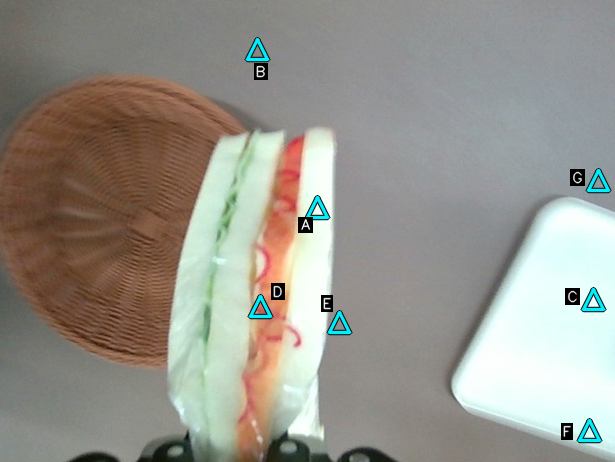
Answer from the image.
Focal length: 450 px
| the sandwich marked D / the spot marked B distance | 0.371 metres. |
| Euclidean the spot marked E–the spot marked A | 0.383 metres. |
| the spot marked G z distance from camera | 0.466 metres. |
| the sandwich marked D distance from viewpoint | 0.130 metres. |
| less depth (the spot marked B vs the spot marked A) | The spot marked A. |
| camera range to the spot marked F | 0.535 metres. |
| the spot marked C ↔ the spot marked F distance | 0.170 metres. |
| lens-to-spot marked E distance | 0.508 metres. |
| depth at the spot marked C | 0.496 metres. |
